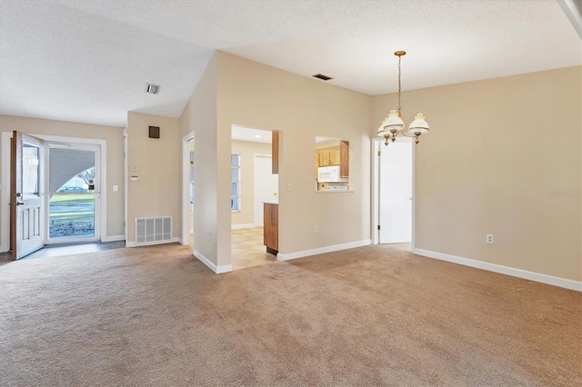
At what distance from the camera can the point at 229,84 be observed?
3.86 m

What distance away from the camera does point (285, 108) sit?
4.43m

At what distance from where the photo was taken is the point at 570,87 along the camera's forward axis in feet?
11.5

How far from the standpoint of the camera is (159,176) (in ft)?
19.2

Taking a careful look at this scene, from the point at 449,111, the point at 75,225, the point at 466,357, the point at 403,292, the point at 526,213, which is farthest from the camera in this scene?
the point at 75,225

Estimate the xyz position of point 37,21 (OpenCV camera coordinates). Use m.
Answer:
(-2.72, -1.85, 3.00)

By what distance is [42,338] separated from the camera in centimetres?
222

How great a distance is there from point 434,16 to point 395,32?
415 millimetres

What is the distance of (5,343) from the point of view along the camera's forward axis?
2.14 metres

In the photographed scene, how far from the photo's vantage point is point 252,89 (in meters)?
4.07

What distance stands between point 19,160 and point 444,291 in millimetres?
6756

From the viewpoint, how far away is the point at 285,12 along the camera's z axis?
280cm

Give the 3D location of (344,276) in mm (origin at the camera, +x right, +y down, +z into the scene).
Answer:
(705, 1102, 3701)

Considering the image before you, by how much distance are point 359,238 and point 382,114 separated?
245cm

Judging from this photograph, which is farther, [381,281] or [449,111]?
[449,111]

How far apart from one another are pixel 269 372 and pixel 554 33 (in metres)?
4.19

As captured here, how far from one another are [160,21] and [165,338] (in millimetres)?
3136

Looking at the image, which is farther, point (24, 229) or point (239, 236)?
point (239, 236)

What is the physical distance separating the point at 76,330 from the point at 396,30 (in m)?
4.21

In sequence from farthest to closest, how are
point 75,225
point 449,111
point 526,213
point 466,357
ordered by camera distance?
point 75,225 → point 449,111 → point 526,213 → point 466,357

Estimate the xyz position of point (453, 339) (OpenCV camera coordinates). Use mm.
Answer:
(1281, 1152, 2205)

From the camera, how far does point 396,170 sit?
572 centimetres

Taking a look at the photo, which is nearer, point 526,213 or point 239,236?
point 526,213
